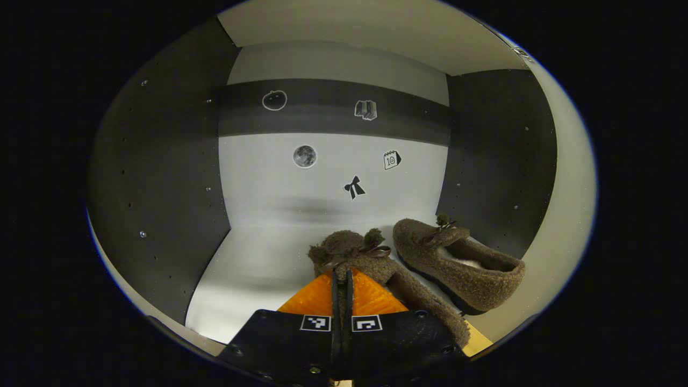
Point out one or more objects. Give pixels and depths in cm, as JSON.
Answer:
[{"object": "shelf", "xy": [252, 268], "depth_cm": 19.7}]

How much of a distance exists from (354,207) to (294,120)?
8.34 inches

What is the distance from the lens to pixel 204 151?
17.8 cm

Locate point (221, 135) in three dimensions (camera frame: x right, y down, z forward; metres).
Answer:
(-0.204, -0.116, 0.219)

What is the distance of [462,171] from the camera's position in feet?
0.984

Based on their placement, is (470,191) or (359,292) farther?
(470,191)

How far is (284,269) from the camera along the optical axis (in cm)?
20.8

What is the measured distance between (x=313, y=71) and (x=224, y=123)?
17.7cm

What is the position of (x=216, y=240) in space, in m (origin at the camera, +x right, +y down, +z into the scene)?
(-0.206, 0.083, 0.216)

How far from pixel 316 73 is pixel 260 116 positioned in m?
0.125

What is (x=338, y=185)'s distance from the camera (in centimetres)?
30.7

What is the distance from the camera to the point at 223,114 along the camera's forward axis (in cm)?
20.4

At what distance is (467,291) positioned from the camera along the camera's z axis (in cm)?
10.8

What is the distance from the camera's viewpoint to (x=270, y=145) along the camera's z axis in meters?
0.250

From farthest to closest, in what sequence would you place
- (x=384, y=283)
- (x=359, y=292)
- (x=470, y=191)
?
(x=470, y=191) → (x=384, y=283) → (x=359, y=292)

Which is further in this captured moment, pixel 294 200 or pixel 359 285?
pixel 294 200

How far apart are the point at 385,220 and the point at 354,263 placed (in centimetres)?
24.4

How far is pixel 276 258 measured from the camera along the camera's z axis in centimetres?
23.0
